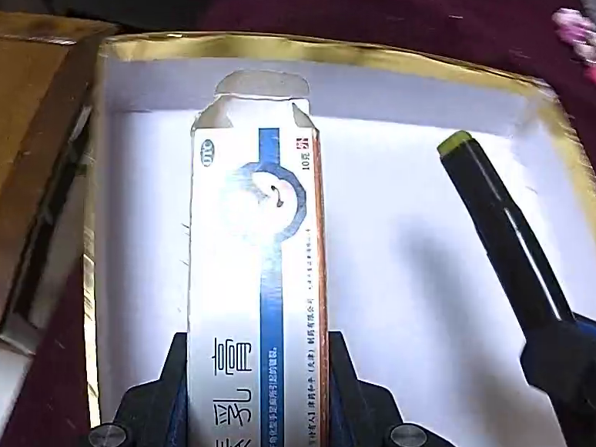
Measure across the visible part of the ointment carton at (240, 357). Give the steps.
Physical size ≈ 2.7 cm
Endpoints: (187, 357), (327, 359)
Size in pixels = √((327 - 187)² + (359 - 357)²) = 140 px
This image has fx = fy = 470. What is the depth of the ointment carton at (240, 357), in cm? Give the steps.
Distance = focal length · physical size / size in pixels = 470 · 2.7 / 140 = 9.1 cm
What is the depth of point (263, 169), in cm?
9.9
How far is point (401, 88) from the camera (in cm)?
20.2
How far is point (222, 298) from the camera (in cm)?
9.2
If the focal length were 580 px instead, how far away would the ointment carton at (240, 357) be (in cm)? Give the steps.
Distance = focal length · physical size / size in pixels = 580 · 2.7 / 140 = 11.2 cm
